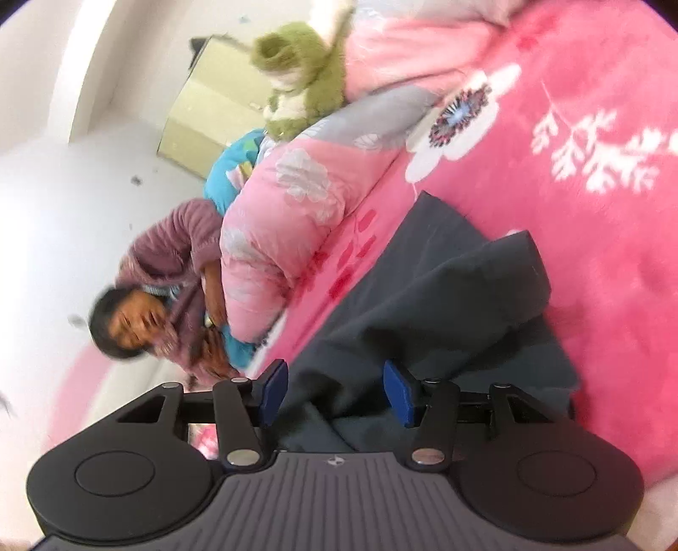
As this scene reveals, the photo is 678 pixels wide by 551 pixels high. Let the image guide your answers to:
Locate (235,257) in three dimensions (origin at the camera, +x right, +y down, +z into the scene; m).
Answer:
(-0.204, -0.071, 0.629)

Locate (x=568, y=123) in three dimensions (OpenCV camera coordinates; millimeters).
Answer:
(180, -130, 172)

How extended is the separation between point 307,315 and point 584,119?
462 mm

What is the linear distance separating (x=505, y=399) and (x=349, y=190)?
513 mm

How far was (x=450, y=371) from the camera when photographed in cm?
14.5

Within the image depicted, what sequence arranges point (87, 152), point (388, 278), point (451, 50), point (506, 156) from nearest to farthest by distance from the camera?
1. point (506, 156)
2. point (388, 278)
3. point (451, 50)
4. point (87, 152)

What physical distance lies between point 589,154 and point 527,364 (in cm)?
14.7

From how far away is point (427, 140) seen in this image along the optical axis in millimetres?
440

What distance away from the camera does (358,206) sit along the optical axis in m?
0.565

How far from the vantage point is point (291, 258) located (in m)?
0.619

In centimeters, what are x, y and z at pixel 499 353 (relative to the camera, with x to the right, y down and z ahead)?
(7.9, 3.0, 13.7)

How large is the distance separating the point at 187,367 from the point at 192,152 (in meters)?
1.792

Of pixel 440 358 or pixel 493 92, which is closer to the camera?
pixel 440 358

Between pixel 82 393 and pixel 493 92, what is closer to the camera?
pixel 493 92

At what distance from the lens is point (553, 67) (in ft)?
0.693

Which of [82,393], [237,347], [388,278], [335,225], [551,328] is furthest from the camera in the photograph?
[82,393]

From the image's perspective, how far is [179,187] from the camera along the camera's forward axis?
1987mm

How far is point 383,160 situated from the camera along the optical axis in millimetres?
501

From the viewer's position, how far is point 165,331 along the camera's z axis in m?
0.781

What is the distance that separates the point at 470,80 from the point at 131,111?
2903mm

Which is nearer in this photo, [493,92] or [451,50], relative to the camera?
[493,92]

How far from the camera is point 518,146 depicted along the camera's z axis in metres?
0.224

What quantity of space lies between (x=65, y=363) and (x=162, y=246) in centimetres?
77.4
